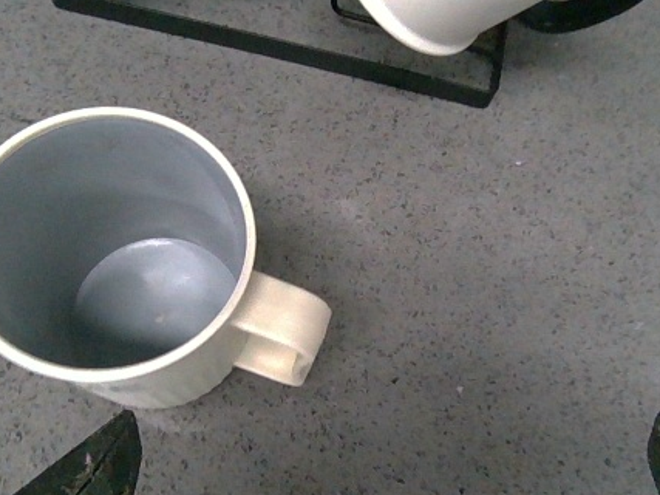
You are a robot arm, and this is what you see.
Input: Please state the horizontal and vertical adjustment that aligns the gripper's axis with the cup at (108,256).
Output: left by 10.6 cm, down by 5.2 cm
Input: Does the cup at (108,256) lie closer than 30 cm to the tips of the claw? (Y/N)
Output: Y
